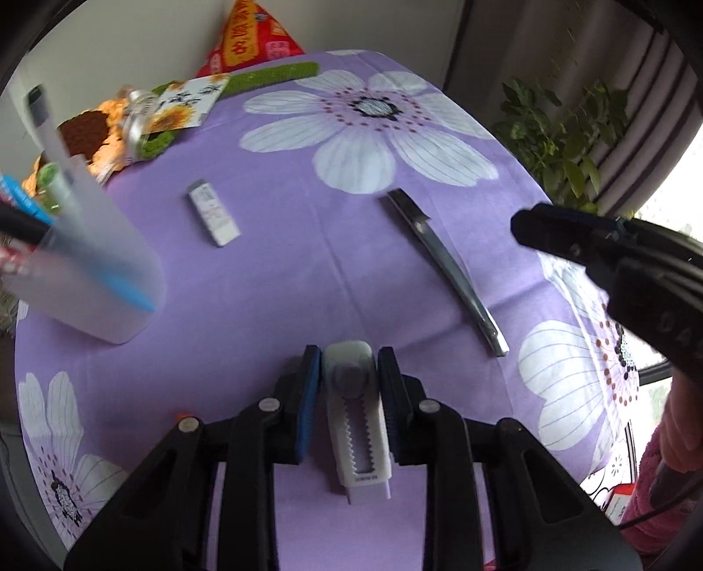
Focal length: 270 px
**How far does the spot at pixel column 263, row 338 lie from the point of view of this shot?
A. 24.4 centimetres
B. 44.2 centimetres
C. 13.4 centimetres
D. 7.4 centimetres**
C

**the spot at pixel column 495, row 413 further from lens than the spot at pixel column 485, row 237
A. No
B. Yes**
A

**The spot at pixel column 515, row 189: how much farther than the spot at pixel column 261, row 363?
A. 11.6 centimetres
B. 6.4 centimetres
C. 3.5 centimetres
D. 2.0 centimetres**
B

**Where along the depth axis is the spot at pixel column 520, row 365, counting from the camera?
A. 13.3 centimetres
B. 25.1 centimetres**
A

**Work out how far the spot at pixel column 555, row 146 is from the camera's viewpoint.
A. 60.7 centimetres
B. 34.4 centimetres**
B

